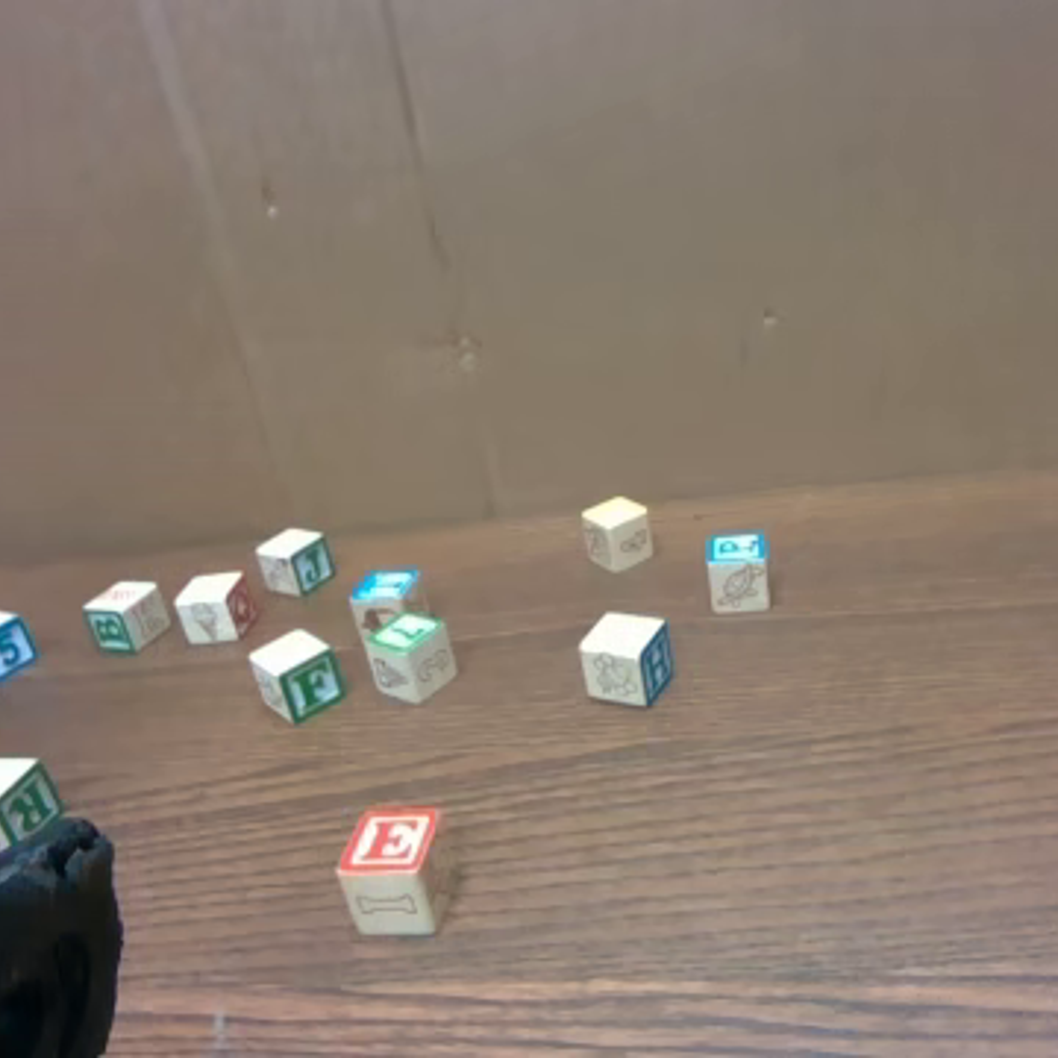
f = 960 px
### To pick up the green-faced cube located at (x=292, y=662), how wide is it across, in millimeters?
about 37 millimeters

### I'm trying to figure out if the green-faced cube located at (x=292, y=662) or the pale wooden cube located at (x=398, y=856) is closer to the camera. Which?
the pale wooden cube

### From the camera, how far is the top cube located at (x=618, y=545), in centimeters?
about 54.8 centimeters

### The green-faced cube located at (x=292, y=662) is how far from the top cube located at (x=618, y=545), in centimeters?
about 18.9 centimeters

